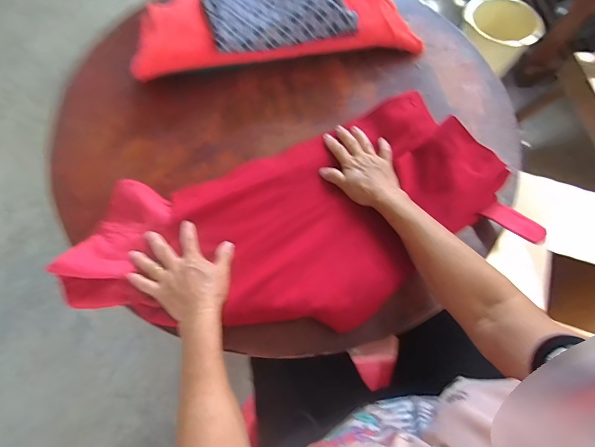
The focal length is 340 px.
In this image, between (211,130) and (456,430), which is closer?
(456,430)

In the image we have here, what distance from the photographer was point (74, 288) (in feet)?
1.62

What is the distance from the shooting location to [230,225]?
1.752 feet

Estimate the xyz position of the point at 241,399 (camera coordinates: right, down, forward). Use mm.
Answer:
(-128, 400, 782)

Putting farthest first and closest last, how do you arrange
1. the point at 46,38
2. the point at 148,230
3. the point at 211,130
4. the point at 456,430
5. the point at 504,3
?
the point at 46,38 > the point at 504,3 > the point at 211,130 > the point at 148,230 > the point at 456,430

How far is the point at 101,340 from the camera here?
104.9 centimetres

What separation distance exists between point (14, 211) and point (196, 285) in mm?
1212

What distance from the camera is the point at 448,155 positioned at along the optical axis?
541mm

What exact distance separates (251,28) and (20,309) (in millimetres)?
1103

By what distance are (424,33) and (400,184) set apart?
1.358 feet

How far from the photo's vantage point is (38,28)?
4.506 ft

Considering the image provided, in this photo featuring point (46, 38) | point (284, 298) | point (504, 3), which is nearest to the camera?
point (284, 298)

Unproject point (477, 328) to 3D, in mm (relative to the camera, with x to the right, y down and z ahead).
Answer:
(205, 119, 391)

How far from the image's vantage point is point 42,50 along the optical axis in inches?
54.37

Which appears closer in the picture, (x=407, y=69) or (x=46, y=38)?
(x=407, y=69)

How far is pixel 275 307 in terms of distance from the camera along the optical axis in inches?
18.23

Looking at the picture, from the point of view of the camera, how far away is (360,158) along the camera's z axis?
1.824 ft

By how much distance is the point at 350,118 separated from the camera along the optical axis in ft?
2.03

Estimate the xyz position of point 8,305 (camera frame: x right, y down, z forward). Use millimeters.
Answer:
(-907, 257, 1082)

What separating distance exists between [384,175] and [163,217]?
1.144 feet

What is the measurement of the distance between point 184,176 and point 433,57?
551 millimetres

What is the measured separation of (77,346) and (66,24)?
1304mm

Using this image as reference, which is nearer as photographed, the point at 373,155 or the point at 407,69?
the point at 373,155
